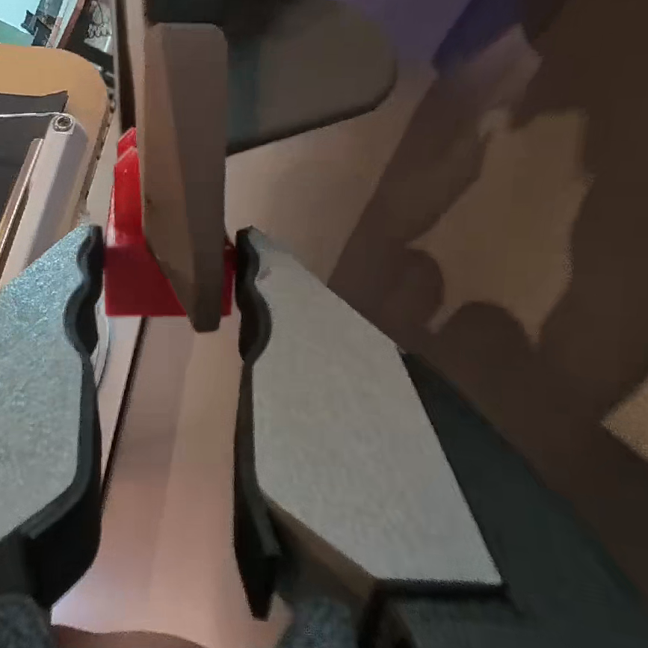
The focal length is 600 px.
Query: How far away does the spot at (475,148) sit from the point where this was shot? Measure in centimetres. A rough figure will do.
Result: Around 19 centimetres
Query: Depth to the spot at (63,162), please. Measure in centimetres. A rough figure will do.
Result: Around 30 centimetres
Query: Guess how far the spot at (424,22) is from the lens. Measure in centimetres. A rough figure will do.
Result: Around 23 centimetres
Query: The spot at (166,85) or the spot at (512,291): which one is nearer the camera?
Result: The spot at (166,85)
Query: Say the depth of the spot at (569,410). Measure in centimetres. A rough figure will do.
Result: Around 14 centimetres
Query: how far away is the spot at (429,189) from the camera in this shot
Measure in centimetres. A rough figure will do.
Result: Around 20 centimetres
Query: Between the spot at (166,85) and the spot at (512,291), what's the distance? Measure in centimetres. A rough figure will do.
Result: Around 10 centimetres
